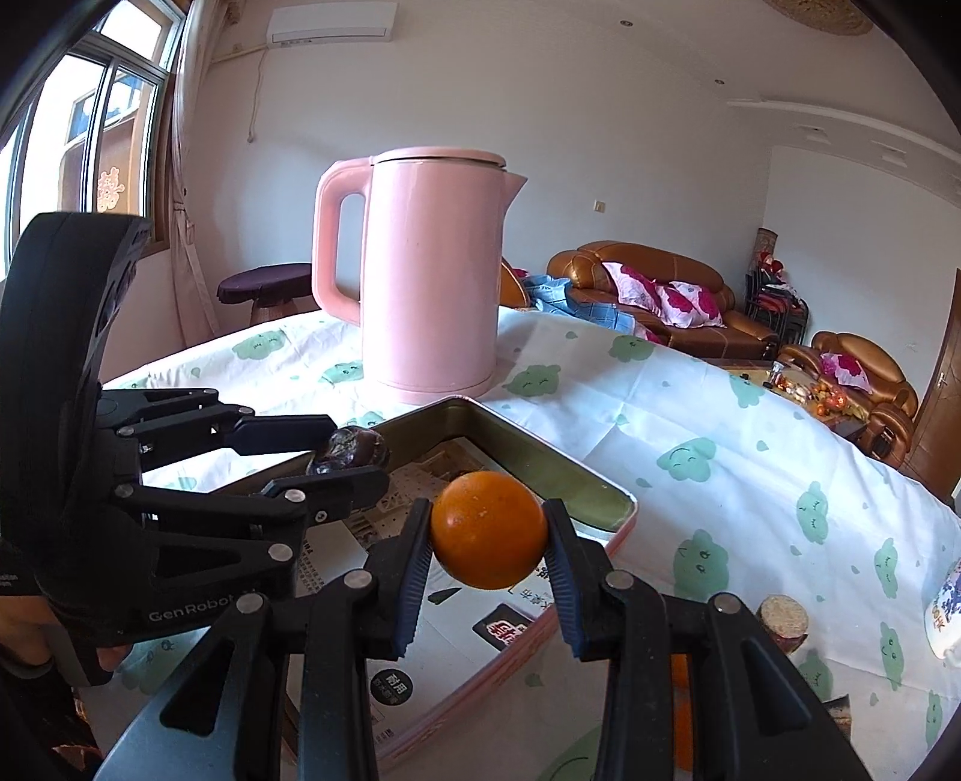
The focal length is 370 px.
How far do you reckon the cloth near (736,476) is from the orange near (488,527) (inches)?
Approximately 11.3in.
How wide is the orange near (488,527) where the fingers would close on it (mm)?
About 33mm, judging by the image.
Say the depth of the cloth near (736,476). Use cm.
27.2cm.
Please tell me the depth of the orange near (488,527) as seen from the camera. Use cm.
The depth is 9.5cm.
